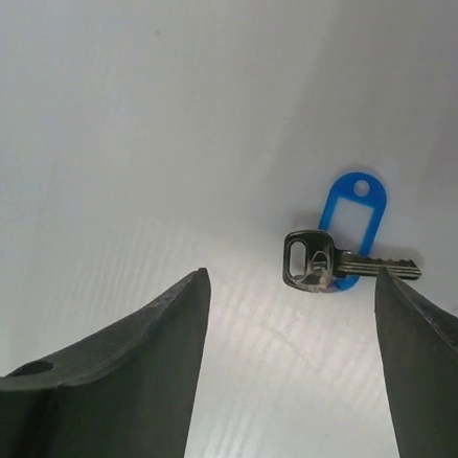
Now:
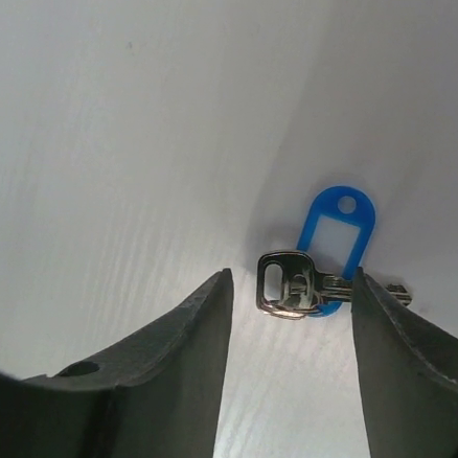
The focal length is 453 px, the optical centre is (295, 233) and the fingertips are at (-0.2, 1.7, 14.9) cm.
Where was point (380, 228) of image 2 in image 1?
[392, 208]
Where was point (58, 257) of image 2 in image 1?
[91, 244]
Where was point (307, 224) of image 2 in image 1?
[327, 205]
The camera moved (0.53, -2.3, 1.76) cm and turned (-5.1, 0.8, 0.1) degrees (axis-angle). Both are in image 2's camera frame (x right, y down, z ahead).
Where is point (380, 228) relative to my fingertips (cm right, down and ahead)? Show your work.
In image 1: (392, 208)
Lens distortion: small
With the camera's turn undone = (392, 208) rotated by (5.1, -0.8, -0.1) degrees = (386, 167)
Parallax in y = 167 - 228 = -61 px
Pixels from centre = 167 - 233 = -66 px
Depth = (focal length * move down - pixels from centre * move ahead) / parallax = (453 * (-2.3) - (-66) * 1.76) / (-61) = (-1041.9 - (-116.16)) / (-61) = -925.74 / (-61) = 15.2 cm
Right of the camera = (x - centre x) * depth / focal length = (380 - 295) * 15.2 / 453 = 2.9 cm
Down from the camera = (y - centre y) * depth / focal length = (228 - 233) * 15.2 / 453 = -0.2 cm
Offset = (right, down, depth) - fingertips = (2.9, -0.2, 15.2) - (-0.2, 1.7, 14.9) = (3.1, -1.9, 0.3) cm
Would closing now pinch that exact spot? no
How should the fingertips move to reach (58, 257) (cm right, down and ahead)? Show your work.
In image 1: (91, 244)
Lens distortion: small
With the camera's turn undone = (91, 244) rotated by (5.1, -0.8, -0.1) degrees = (83, 204)
Parallax in y = 204 - 257 = -53 px
Pixels from centre = 204 - 233 = -29 px
Depth = (focal length * move down - pixels from centre * move ahead) / parallax = (453 * (-2.3) - (-29) * 1.76) / (-53) = (-1041.9 - (-51.04)) / (-53) = -990.86 / (-53) = 18.7 cm
Right of the camera = (x - centre x) * depth / focal length = (58 - 295) * 18.7 / 453 = -9.8 cm
Down from the camera = (y - centre y) * depth / focal length = (257 - 233) * 18.7 / 453 = 1.0 cm
Offset = (right, down, depth) - fingertips = (-9.8, 1.0, 18.7) - (-0.2, 1.7, 14.9) = (-9.6, -0.7, 3.8) cm
Would closing now pinch that exact spot? no
